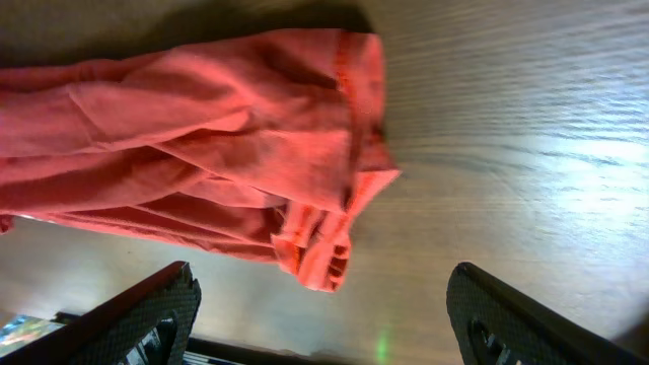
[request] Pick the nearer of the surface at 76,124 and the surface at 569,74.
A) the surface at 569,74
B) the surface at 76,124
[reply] A
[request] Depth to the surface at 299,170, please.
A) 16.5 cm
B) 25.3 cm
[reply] A
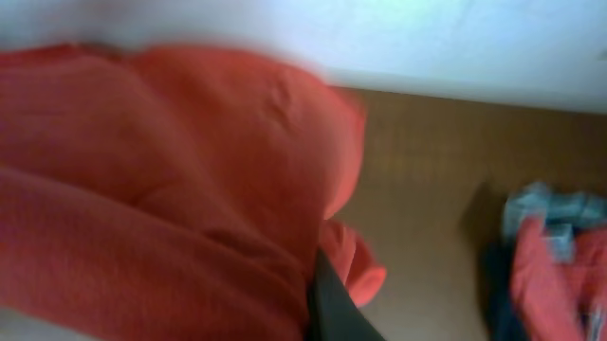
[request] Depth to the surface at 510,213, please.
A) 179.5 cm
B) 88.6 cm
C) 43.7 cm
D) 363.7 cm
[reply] C
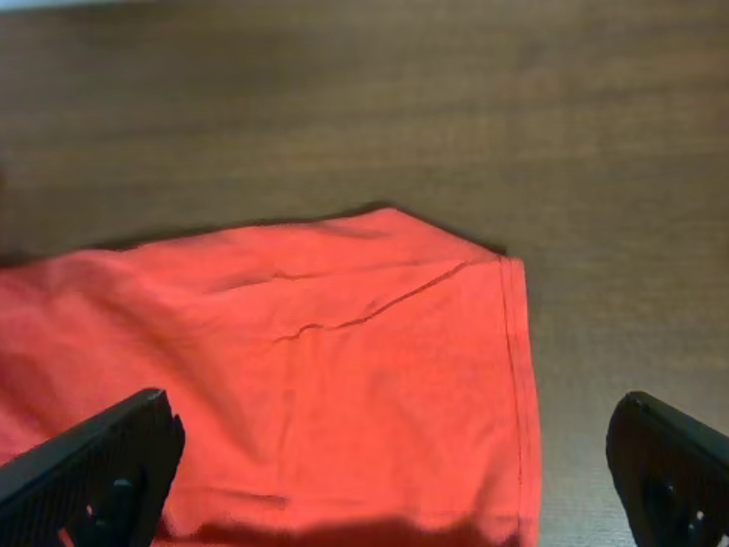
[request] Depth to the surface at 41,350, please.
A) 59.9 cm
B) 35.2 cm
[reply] B
